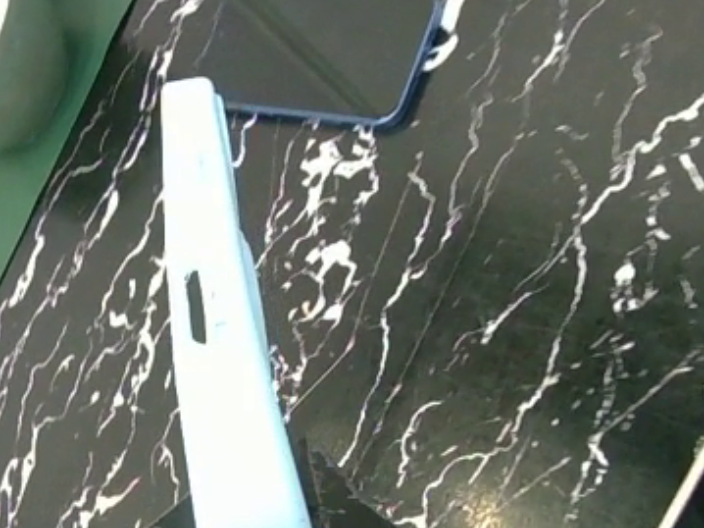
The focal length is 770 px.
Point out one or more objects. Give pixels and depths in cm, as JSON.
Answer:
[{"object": "case", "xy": [226, 440], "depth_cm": 8.6}]

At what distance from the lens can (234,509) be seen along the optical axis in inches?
3.07

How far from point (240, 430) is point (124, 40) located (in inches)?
19.74

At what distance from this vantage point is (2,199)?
0.553 meters

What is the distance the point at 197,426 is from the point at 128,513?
34.4 cm

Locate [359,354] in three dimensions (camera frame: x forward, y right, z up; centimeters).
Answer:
(35.4, 0.3, -4.2)

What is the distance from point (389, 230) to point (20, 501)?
0.930ft

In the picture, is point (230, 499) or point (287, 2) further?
point (287, 2)

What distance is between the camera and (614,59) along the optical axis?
0.337 metres

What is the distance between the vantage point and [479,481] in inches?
12.01

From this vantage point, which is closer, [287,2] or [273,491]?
[273,491]

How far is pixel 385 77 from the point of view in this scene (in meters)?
0.391

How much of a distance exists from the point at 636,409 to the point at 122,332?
286mm

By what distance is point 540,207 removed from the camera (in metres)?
0.332

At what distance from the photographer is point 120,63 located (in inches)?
20.79

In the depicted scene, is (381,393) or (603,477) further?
(381,393)

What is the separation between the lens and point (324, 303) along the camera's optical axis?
37.3cm

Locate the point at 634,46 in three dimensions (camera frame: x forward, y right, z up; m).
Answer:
(0.335, 0.114, 0.088)
